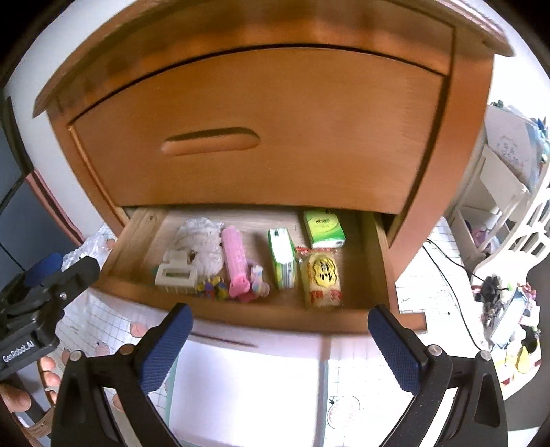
> Give the depth of the pink tube at (234, 261) relative to the camera. (Unit: cm) Tell me briefly.
The depth of the pink tube at (234, 261) is 24.9 cm.
> Tell me the distance between the camera and the green tissue pack at (323, 229). (Unit: cm) Answer in a sentence.
Seen from the camera, the green tissue pack at (323, 229) lies at a depth of 28.5 cm.
> need distance the green-white pack at (282, 261) to the white clip at (175, 275)
(Unit: cm) Answer in a sentence.
The distance of the green-white pack at (282, 261) from the white clip at (175, 275) is about 13.4 cm.
> For my depth test, please say which of the white cloth at (203, 241) and the green-white pack at (282, 261) is the farther object. Answer in a sentence.
Between the white cloth at (203, 241) and the green-white pack at (282, 261), the one lying at greater depth is the white cloth.
> I'd like to know the distance between the green tissue pack at (323, 229) and the spot at (109, 160). (Unit: cm) Answer in a sentence.
A string stretched from the green tissue pack at (323, 229) to the spot at (109, 160) would measure 29.1 cm.
> How far away from the viewer does the yellow snack bag at (321, 279) sit (cm)? Answer in a sentence.
The camera is separated from the yellow snack bag at (321, 279) by 23.3 cm.
> How much distance separates the camera from the spot at (382, 187) (cm)? Answer in a sentence.
The photo places the spot at (382, 187) at a depth of 17.2 cm.
> What is the depth value of the white clip at (175, 275) (cm)? Answer in a sentence.
The white clip at (175, 275) is at a depth of 23.6 cm.
